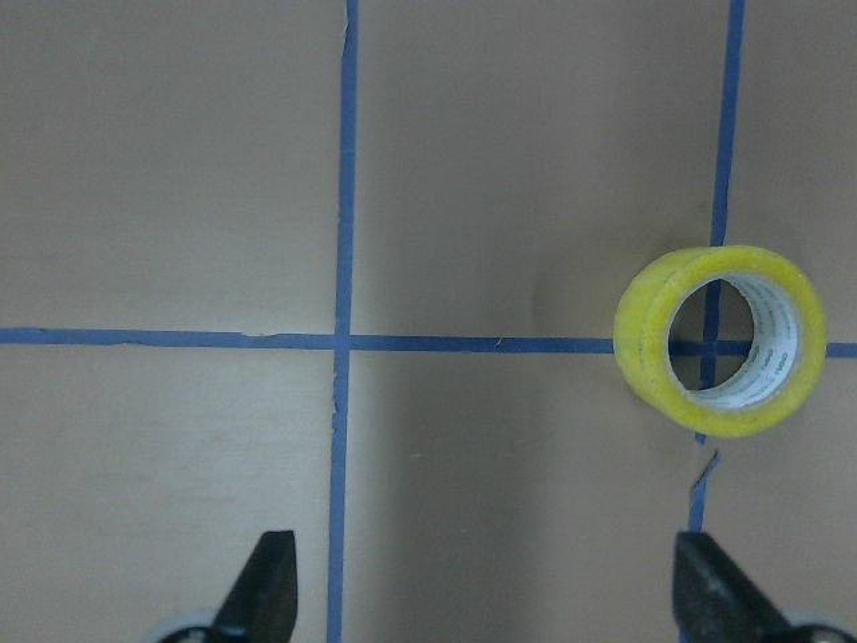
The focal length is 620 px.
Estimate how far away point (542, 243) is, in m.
0.375
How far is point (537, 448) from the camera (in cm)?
38.6
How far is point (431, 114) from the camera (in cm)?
36.5
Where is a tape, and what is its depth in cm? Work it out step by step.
Pixel: (778, 375)
Edges: (719, 247), (719, 436)
Size in the image = 436 − 247 = 189 px
Actual size ≈ 10.1 cm
Depth = focal length × actual size / size in the image = 620 × 10.1 / 189 = 33.1 cm
